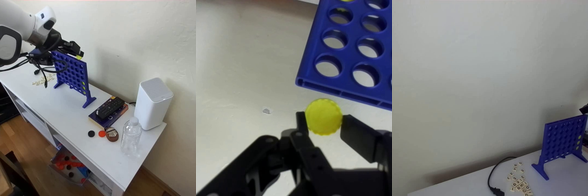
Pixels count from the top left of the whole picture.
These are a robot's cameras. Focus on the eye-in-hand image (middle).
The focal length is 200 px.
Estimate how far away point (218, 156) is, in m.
0.321
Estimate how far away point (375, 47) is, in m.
0.202
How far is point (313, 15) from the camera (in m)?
0.452
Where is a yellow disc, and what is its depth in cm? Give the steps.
Position in the image: (323, 116)
Edges: (320, 98), (327, 135)
Apparent size = sqrt((327 - 320)**2 + (135 - 98)**2) = 38 px
True size ~ 3.0 cm
Distance = focal length * true size / apparent size = 200 * 3.0 / 38 = 15.8 cm
